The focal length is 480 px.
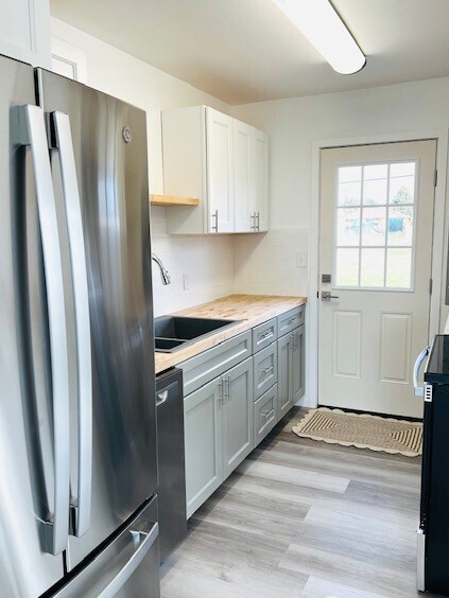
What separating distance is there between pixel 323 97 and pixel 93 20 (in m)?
1.95

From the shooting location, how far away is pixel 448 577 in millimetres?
1901

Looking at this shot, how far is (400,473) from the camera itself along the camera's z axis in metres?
2.92

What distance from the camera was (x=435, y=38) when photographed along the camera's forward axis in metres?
2.58

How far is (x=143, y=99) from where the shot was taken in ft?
9.35

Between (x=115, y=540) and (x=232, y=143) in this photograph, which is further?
(x=232, y=143)

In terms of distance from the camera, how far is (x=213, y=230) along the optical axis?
303 centimetres

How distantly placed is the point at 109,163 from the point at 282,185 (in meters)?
2.89

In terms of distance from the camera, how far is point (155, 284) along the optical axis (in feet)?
9.81

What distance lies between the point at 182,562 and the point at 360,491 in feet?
3.65

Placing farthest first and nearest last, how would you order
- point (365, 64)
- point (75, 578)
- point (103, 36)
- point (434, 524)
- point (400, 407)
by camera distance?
1. point (400, 407)
2. point (365, 64)
3. point (103, 36)
4. point (434, 524)
5. point (75, 578)

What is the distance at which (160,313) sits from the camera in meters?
3.03

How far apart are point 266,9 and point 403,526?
252 cm

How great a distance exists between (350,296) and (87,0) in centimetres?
263

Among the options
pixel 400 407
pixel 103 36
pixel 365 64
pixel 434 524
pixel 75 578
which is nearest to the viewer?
pixel 75 578

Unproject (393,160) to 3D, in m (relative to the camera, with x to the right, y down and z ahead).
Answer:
(1.22, -1.00, 3.50)

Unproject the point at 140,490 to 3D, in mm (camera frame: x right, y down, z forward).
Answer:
(-235, 537, 1355)

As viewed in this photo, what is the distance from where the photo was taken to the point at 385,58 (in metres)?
2.88

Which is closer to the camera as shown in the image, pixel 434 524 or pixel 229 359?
pixel 434 524

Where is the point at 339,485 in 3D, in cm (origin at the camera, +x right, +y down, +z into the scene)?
(66, 107, 279)

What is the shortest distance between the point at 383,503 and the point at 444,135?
7.97ft

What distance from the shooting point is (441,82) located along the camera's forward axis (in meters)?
3.30
